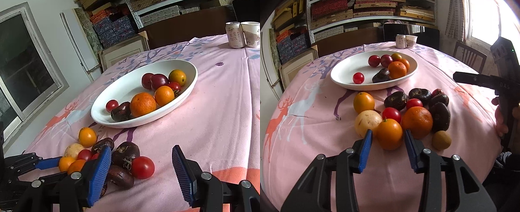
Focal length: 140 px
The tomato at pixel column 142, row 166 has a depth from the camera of 15.0 centimetres.
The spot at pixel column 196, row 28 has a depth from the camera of 99.9 centimetres.
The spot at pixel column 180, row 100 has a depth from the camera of 21.3 centimetres.
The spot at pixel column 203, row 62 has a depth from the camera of 36.1 centimetres.
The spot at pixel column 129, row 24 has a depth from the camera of 138.0 centimetres.
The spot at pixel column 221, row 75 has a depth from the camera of 26.5 centimetres.
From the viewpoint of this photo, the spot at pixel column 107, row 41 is 164.4 centimetres away.
